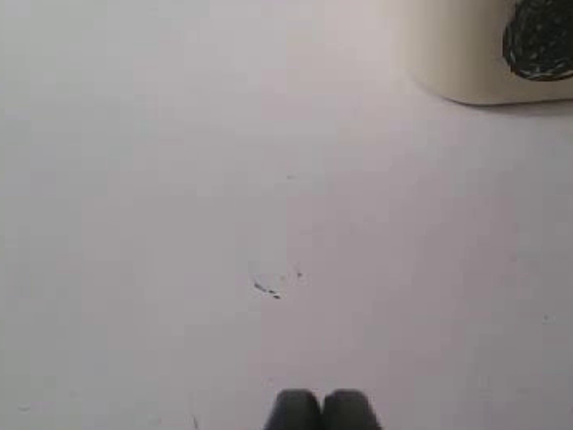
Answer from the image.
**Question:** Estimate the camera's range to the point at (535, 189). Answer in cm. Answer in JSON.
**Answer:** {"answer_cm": 38.2}

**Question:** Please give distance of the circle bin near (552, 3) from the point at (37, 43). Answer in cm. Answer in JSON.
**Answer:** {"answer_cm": 30.8}

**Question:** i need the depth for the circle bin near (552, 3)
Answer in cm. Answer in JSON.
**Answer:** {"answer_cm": 38.2}

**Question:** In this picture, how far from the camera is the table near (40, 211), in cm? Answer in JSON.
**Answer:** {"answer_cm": 37.7}

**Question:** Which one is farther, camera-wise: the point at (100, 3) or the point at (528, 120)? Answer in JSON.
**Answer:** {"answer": "point at (100, 3)"}

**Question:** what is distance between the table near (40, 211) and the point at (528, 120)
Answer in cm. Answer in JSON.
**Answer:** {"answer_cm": 25.7}

